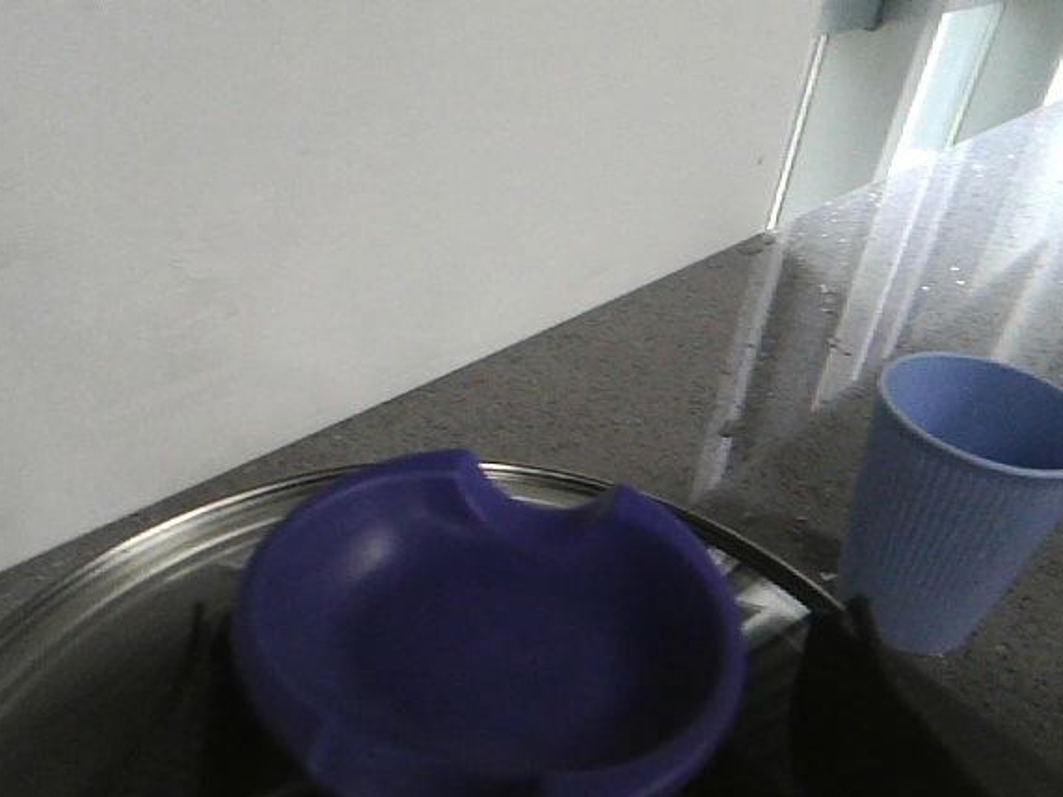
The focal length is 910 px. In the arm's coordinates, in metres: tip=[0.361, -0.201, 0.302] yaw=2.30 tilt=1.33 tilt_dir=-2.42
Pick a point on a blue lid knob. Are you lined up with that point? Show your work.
Blue lid knob: at (484, 650)
Going straight down, the gripper lands at: (537, 671)
Gap right in the image ≈ -0.006 m
Gap up in the image ≈ -0.001 m
Image right, in the arm's axes = (cos(yaw), sin(yaw)) = (cos(2.30), sin(2.30)) = (-0.666, 0.746)
Image up, in the arm's axes = (-sin(yaw), cos(yaw)) = (-0.746, -0.666)
Move = gap right * image right + gap up * image up = -0.006 * (-0.666, 0.746) + (-0.001) * (-0.746, -0.666) = (0.005, -0.004) m
Goal = tip + move = (0.361, -0.201) + (0.005, -0.004) = (0.366, -0.205) m
Length of the move = sqrt(0.005^2 + (-0.004)^2) = 0.006 m
Lined up (within 0.02 m)? 0.006 < 0.02, so yes
